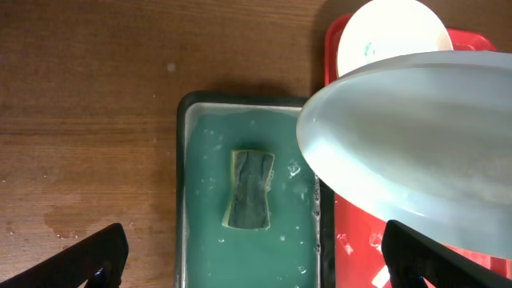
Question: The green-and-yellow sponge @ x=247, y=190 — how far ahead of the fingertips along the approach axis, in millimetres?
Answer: 169 mm

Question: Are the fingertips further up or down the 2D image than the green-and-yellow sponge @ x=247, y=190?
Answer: Down

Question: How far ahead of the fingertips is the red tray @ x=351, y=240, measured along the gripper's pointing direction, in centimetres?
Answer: 19.2 cm

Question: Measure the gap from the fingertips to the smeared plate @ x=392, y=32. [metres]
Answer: 0.412 m

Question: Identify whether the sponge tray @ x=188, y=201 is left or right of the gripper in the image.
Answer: Left

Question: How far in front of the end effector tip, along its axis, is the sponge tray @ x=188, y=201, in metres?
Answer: 0.179 m

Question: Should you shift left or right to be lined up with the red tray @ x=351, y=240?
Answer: Right

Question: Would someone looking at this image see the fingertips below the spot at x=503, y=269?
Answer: No

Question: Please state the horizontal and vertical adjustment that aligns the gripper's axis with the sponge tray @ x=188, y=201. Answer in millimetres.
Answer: 82 mm left and 126 mm down

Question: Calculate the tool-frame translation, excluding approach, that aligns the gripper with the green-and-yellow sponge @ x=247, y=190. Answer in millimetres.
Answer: 11 mm left and 103 mm down

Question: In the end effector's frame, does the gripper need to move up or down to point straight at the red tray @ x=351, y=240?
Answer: Down

